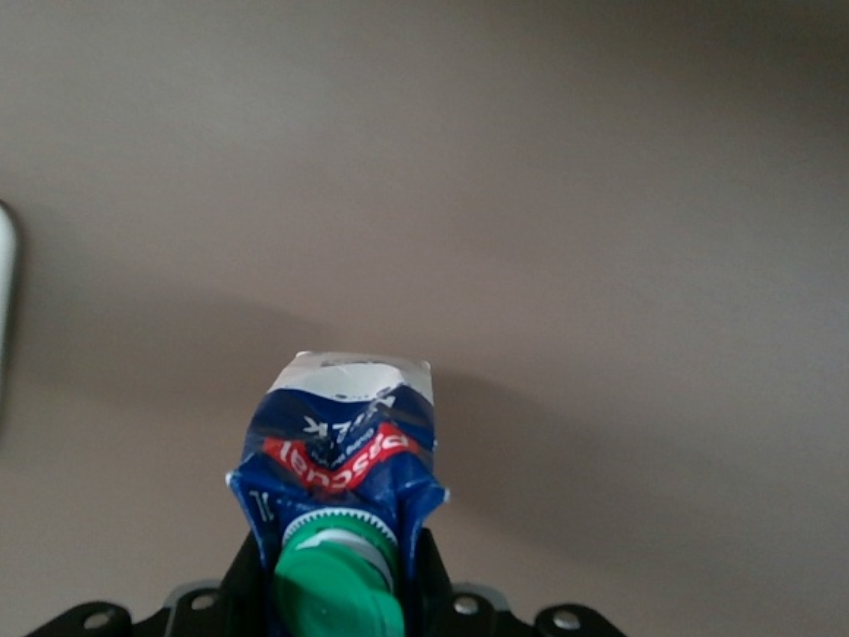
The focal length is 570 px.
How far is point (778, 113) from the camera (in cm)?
37.1
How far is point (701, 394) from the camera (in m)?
0.412
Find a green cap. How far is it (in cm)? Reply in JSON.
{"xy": [337, 567], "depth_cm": 12.5}
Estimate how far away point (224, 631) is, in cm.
10.8
